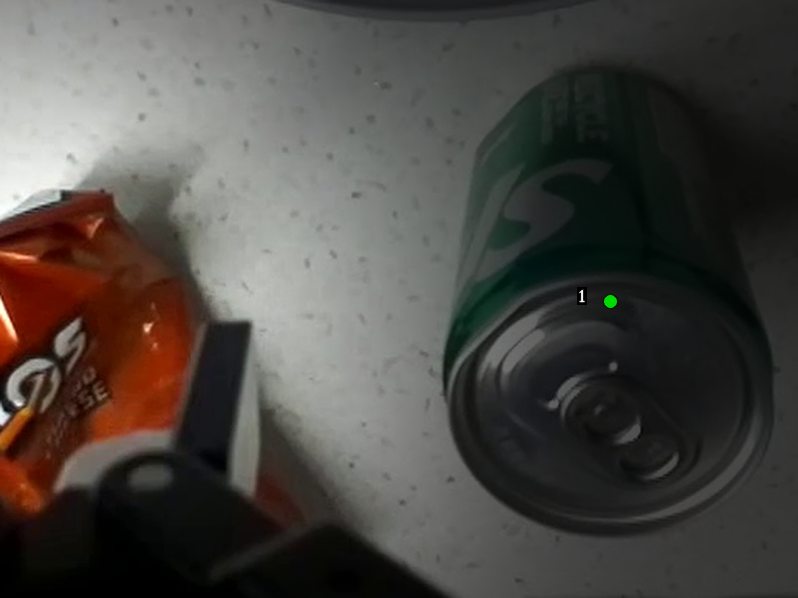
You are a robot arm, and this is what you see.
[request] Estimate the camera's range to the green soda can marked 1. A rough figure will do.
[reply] 18 cm
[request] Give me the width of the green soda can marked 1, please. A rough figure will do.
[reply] 5 cm
